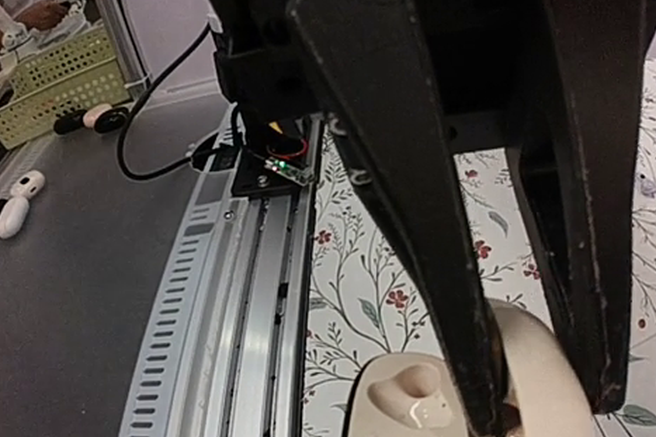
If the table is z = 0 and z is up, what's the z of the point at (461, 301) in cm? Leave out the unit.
21.5
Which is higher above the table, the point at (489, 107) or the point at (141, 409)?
point at (489, 107)
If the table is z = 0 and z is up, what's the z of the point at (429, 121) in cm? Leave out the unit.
23.5
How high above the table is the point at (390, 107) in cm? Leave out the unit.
23.7
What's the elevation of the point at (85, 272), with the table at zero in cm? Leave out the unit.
0.0
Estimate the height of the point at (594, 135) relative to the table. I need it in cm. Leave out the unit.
23.2
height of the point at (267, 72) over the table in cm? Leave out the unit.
22.5
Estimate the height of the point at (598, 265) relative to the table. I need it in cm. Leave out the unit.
21.5
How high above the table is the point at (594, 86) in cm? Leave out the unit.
23.8
